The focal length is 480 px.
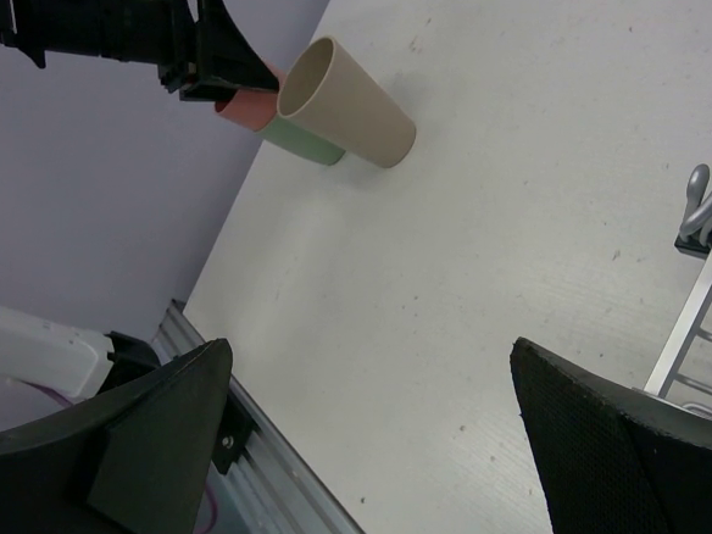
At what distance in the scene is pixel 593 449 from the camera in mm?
91

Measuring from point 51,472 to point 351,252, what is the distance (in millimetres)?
454

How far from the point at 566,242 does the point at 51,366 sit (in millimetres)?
478

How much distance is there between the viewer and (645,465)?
0.240 ft

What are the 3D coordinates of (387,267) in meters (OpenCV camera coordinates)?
(0.031, 0.001, 0.467)

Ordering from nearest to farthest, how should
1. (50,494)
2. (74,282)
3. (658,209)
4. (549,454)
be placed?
(50,494)
(549,454)
(658,209)
(74,282)

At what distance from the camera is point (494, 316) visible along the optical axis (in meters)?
0.358

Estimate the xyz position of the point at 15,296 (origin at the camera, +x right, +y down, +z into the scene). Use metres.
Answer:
(-0.502, 0.044, 0.716)

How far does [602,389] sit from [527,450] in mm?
238

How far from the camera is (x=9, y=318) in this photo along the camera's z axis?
0.453 m

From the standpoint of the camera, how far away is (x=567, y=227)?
33.7cm

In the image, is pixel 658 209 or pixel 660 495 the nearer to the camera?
pixel 660 495

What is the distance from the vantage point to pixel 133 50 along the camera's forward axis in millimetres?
428

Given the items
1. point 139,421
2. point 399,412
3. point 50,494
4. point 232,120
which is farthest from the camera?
point 232,120

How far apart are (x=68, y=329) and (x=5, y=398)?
1.262 ft

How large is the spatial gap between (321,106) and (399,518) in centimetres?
34.7

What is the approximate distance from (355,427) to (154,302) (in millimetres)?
538

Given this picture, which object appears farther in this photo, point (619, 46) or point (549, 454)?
point (619, 46)

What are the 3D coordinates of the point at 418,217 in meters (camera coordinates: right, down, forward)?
(0.060, -0.047, 0.459)

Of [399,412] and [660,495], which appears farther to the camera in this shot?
[399,412]

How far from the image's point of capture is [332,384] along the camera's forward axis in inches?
18.36

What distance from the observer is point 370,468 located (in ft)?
1.294

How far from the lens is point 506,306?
0.352 m
